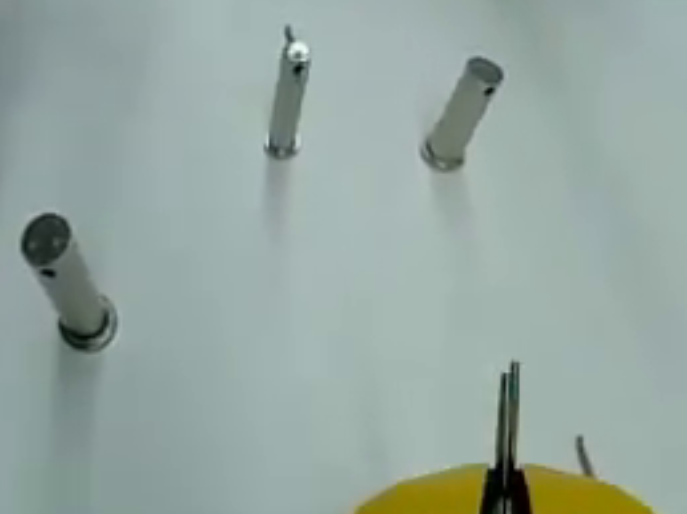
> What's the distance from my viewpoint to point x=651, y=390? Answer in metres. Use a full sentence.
Point x=651, y=390 has a depth from the camera of 0.253 m.
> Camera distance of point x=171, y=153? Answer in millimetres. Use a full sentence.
From where the picture was taken, point x=171, y=153 is about 274 mm away.
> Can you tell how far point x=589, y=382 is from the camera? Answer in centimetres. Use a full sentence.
The distance from the camera to point x=589, y=382 is 25.0 cm.
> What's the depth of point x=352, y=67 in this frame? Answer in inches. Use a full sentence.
Relative to the camera, point x=352, y=67 sits at a depth of 13.1 in.
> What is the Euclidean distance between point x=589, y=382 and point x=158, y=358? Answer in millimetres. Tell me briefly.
Straight-line distance, point x=589, y=382 to point x=158, y=358: 197 mm.
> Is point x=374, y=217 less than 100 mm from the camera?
no
